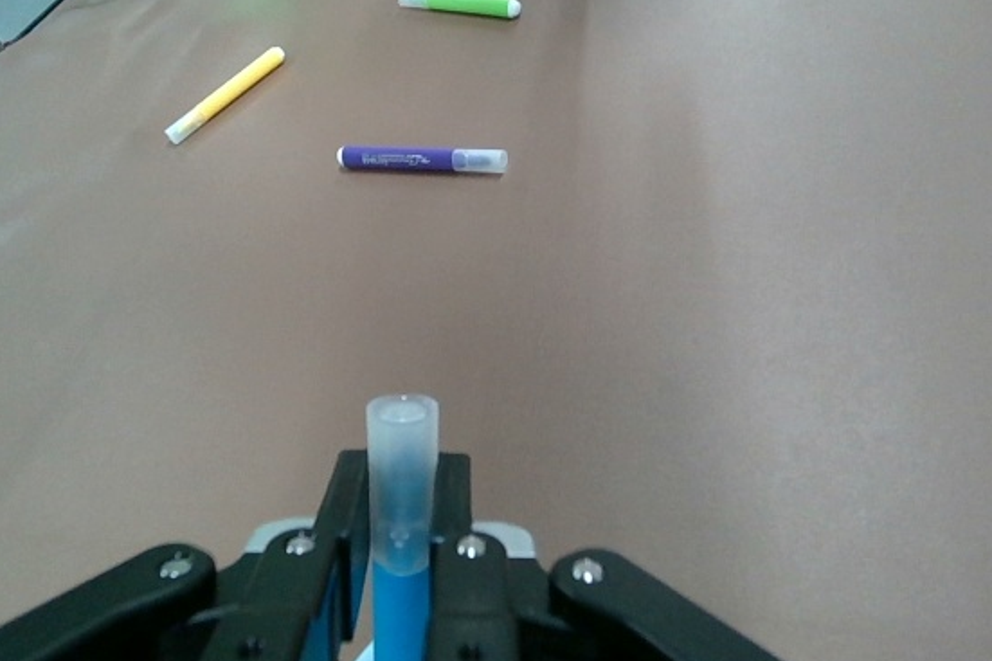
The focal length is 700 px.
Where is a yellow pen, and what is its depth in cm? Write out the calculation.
Pixel: (225, 94)
Edge pixels: (168, 140), (282, 51)
Size in pixels = √((282 - 168)² + (140 - 51)²) = 145 px
Actual size ≈ 13.2 cm
Depth = focal length · actual size / size in pixels = 700 · 13.2 / 145 = 63.7 cm
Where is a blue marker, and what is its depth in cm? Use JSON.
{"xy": [400, 503], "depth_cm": 15.0}
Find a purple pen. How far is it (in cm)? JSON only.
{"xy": [418, 161], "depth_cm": 48.5}
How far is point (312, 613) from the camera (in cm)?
9.8
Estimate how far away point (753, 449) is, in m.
0.302
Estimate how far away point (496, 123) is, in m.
0.500
